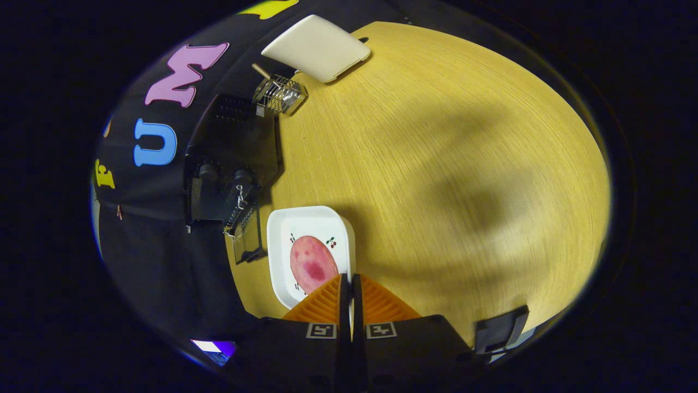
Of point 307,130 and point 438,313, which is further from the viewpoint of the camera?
point 307,130

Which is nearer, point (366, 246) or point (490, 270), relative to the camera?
point (490, 270)

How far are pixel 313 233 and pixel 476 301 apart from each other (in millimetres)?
200

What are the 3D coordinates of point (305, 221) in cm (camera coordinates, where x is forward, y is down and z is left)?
(21.3, 2.5, 6.0)

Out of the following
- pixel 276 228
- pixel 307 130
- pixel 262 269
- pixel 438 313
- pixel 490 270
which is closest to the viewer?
pixel 490 270

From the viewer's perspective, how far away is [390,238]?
187 mm

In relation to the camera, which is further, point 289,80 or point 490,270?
point 289,80

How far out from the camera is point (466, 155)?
0.138 m

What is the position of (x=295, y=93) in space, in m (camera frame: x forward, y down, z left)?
(0.291, -0.265, 0.123)

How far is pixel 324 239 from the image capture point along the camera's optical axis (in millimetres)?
189

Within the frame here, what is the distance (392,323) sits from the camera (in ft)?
0.215

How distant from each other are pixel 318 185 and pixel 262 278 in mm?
356

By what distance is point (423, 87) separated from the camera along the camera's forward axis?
158 millimetres

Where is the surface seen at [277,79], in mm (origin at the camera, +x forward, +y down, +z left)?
(286, -330, 178)

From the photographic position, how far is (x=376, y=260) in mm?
197

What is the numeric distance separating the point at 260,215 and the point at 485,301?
0.458 metres

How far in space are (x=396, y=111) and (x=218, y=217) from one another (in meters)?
0.566

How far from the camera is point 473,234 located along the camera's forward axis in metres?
0.134

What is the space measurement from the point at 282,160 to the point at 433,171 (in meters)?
0.292

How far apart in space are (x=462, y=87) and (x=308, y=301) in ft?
0.884

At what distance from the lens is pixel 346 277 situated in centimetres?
14.0

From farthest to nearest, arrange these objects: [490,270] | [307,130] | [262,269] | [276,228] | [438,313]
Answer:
1. [262,269]
2. [307,130]
3. [276,228]
4. [438,313]
5. [490,270]

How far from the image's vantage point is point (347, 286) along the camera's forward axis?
4.99 inches
